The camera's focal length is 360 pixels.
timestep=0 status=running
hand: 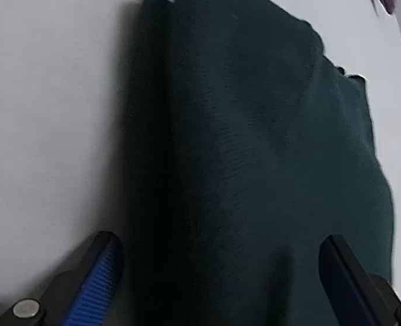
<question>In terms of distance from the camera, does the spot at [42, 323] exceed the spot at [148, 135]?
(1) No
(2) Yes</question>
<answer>1</answer>
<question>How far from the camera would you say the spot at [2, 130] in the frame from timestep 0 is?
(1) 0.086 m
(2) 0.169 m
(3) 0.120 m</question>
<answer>1</answer>
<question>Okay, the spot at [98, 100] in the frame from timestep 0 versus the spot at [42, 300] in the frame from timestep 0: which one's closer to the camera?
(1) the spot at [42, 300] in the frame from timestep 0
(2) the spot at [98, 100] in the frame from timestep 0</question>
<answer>1</answer>
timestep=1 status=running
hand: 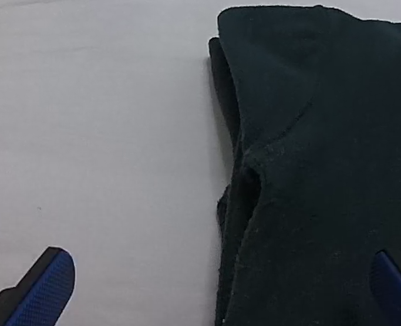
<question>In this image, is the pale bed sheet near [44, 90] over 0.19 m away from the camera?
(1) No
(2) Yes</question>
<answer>2</answer>
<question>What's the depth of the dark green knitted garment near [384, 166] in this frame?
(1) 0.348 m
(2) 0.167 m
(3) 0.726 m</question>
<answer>2</answer>
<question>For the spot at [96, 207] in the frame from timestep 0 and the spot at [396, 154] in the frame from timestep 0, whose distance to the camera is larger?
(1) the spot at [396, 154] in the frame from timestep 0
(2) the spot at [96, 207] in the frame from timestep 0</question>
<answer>1</answer>
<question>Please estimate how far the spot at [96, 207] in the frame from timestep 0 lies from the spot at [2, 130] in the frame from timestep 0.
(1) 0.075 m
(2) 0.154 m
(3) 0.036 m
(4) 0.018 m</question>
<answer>3</answer>
